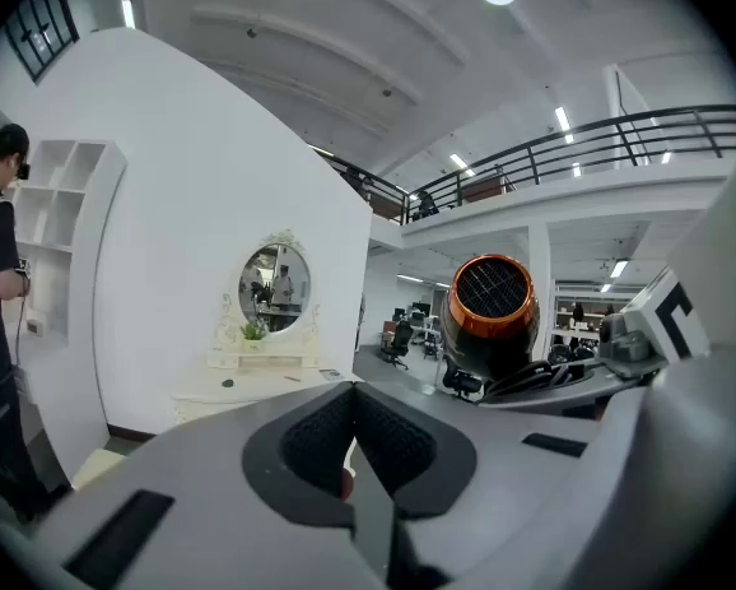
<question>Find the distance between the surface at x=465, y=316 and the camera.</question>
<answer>11.5 cm</answer>
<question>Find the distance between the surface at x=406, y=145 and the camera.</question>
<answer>382.8 cm</answer>
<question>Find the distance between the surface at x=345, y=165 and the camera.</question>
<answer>308.6 cm</answer>
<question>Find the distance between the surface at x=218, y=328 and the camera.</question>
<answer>90.6 cm</answer>
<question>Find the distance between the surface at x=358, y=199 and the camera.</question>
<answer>146.7 cm</answer>
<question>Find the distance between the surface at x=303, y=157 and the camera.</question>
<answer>115.9 cm</answer>
